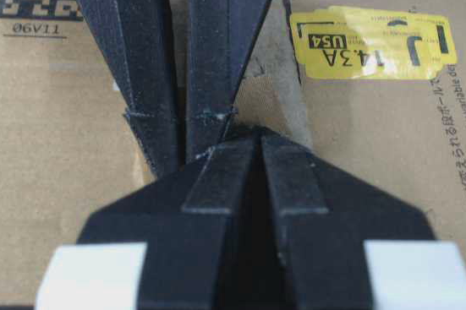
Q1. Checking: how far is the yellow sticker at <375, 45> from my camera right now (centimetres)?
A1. 19.8 centimetres

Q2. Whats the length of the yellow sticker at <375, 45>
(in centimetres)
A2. 6.1 centimetres

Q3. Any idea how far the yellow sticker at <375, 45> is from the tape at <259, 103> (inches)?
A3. 2.0 inches

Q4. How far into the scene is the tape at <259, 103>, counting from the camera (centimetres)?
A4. 17.7 centimetres

